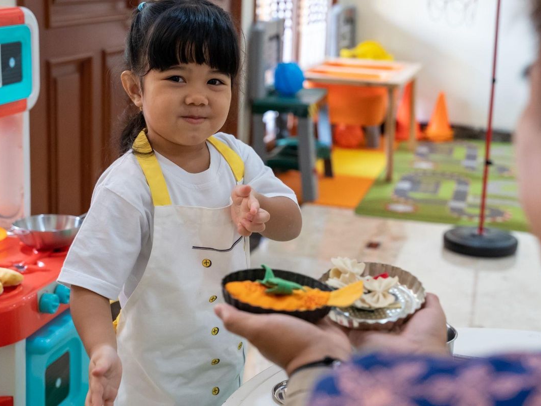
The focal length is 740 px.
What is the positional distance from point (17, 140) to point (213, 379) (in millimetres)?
791

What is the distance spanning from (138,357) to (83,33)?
1.66 m

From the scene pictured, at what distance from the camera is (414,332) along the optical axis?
0.90 meters

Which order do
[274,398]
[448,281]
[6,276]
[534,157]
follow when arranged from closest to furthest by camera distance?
[534,157]
[274,398]
[6,276]
[448,281]

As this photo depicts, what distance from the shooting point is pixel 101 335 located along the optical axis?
1056mm

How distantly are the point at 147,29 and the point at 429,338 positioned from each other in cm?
65

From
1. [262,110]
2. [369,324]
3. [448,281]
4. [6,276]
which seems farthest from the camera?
[262,110]

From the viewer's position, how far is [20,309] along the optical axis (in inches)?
54.2

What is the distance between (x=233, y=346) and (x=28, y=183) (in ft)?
2.49

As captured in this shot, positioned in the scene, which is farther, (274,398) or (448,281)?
(448,281)

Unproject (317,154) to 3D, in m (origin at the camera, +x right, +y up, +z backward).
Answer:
(0.29, 0.30, -4.56)

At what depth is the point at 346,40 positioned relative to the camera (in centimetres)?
613

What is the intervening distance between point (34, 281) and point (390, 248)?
239 centimetres

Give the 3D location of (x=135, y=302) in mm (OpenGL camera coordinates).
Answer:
(-215, -157, -1174)

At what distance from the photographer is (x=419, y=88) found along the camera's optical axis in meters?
6.32

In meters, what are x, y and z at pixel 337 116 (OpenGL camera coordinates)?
(0.46, 0.59, -5.11)

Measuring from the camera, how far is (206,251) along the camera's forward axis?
1.20 meters

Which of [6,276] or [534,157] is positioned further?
[6,276]

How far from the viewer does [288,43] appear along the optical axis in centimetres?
521

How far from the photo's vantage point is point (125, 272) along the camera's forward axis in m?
1.11

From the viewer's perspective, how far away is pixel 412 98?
562 cm

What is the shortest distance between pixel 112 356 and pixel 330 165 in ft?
12.8

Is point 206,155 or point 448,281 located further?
point 448,281
